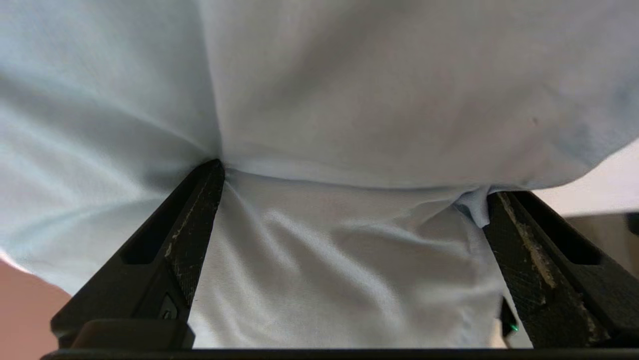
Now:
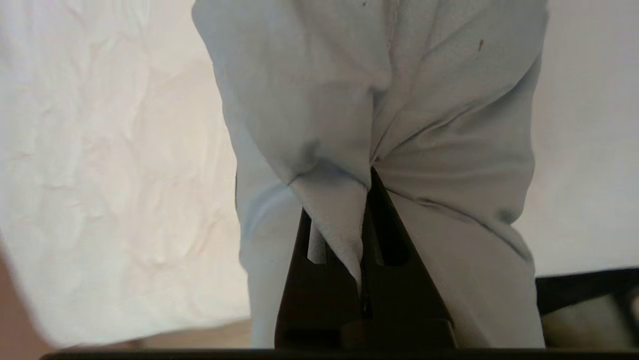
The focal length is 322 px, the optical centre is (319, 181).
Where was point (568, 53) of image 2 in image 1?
out of view
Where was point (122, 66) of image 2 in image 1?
out of view
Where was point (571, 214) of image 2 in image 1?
out of view
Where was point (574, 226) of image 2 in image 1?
out of view
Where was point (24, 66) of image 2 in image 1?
out of view
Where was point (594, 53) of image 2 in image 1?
out of view
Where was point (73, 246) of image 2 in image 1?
out of view
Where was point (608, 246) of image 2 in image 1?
out of view
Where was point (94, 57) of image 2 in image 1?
out of view
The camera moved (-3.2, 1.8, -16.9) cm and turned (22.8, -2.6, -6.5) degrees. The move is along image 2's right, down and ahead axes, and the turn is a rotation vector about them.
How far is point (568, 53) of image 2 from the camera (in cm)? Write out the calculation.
In image 1: out of view, so can't triangulate
Estimated depth ≈ 28.6 cm
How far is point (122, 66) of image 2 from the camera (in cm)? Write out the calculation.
In image 1: out of view, so can't triangulate
Estimated depth ≈ 63.2 cm
